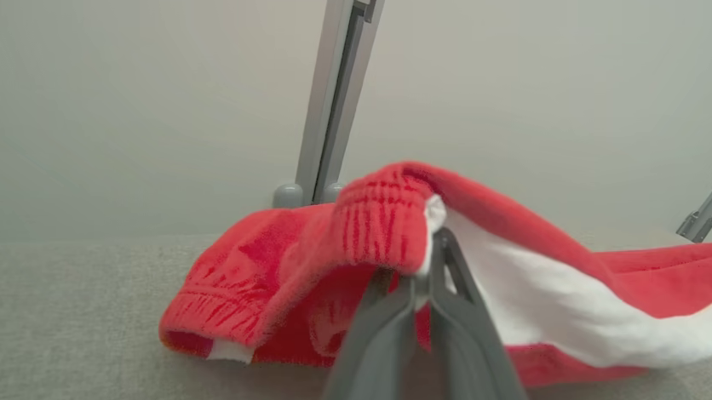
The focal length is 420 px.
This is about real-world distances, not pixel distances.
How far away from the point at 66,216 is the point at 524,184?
673mm

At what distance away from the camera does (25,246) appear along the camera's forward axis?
0.266m

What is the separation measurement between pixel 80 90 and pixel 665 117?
36.56 inches

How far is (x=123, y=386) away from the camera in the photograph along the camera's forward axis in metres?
0.190

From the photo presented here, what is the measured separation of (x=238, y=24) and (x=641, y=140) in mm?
755

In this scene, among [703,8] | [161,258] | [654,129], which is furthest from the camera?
[654,129]

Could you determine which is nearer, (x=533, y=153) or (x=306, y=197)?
(x=306, y=197)

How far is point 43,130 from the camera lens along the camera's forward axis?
466 millimetres

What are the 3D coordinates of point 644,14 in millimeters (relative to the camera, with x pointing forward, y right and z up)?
(585, 450, 296)

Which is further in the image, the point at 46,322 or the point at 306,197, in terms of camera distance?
the point at 306,197

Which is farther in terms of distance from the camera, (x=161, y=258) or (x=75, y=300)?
(x=161, y=258)

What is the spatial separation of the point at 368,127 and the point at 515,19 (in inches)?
9.85

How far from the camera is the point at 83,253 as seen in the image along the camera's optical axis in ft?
0.881

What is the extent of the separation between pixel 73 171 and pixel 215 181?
0.469 ft

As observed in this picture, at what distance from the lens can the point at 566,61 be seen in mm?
600

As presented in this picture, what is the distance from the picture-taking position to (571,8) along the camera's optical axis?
0.551m

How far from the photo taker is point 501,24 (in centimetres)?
54.0

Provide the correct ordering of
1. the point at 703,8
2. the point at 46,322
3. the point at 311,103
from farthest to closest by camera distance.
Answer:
the point at 703,8
the point at 311,103
the point at 46,322

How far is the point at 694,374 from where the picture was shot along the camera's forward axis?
0.822ft

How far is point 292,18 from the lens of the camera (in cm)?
46.9

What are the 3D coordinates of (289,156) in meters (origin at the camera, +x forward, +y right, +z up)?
(0.563, -0.085, 0.057)

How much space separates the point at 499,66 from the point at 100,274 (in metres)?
0.531

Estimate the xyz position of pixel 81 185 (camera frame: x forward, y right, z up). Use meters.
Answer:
(0.508, -0.302, 0.015)
